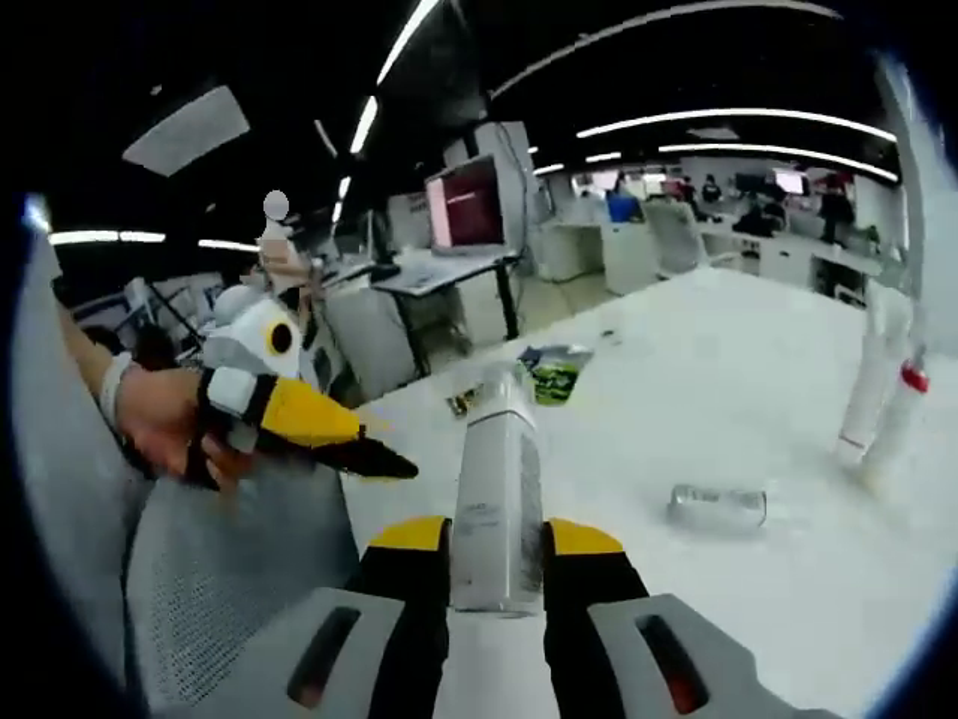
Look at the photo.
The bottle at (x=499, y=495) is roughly 30 millimeters across.
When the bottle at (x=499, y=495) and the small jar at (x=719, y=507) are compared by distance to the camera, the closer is the bottle.
